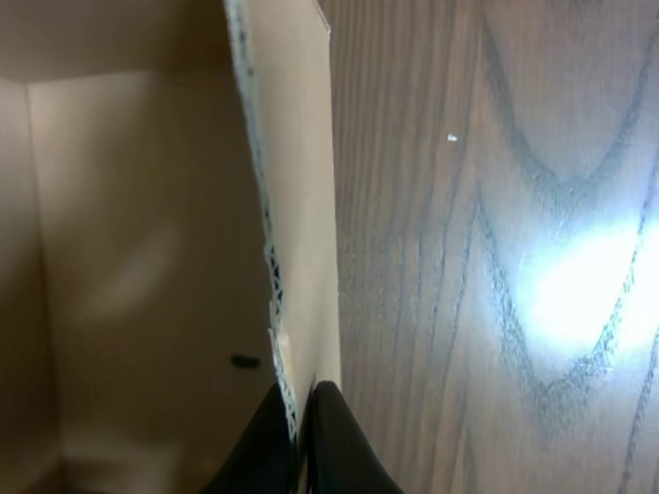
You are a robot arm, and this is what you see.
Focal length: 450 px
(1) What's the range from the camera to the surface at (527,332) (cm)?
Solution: 22 cm.
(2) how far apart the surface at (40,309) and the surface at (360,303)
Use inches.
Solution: Estimated: 6 in.
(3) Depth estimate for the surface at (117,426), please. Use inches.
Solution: Approximately 9 in.
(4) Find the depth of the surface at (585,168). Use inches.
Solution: About 8 in from the camera.
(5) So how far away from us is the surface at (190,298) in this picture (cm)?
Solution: Roughly 22 cm from the viewpoint.
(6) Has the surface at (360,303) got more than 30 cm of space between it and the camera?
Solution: no
